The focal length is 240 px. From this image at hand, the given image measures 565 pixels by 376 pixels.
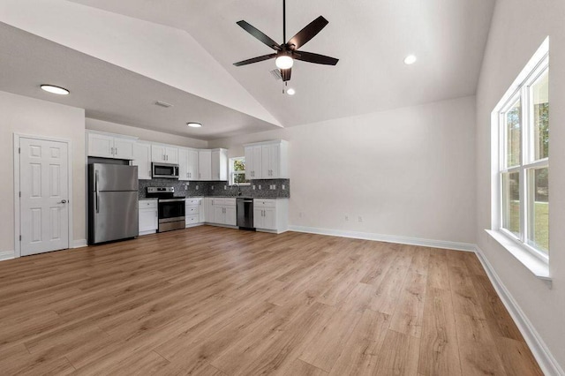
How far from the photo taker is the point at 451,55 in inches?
138

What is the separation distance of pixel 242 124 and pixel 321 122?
6.49ft

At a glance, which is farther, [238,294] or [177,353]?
[238,294]

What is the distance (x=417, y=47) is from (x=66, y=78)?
16.8 ft

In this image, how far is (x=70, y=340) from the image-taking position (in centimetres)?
184

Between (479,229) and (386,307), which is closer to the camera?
(386,307)

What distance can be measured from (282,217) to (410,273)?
3431 millimetres

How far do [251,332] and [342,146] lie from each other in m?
4.52

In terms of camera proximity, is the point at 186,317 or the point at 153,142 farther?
the point at 153,142

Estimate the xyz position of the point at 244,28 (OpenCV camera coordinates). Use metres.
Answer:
(-0.38, -1.63, 2.43)

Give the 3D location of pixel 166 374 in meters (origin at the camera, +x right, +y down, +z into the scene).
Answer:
(-0.72, 1.16, 1.48)

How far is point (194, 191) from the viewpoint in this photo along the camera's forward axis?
772 centimetres

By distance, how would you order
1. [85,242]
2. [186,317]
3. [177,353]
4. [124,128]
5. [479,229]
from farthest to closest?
[124,128] > [85,242] > [479,229] > [186,317] > [177,353]

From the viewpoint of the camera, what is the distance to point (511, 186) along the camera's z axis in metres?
2.60

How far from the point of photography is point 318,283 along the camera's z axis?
2877mm

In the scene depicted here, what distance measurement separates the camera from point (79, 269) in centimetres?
343

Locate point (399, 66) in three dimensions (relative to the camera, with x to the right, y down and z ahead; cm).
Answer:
(191, -199, 388)

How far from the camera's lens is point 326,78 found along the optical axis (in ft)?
14.6

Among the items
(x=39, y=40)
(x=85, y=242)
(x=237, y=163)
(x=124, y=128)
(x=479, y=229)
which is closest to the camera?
(x=39, y=40)

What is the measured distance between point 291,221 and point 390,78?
3.92 m

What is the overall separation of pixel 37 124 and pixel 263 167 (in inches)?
177

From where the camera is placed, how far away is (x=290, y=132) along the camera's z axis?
6.35 metres

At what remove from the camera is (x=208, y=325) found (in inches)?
79.7
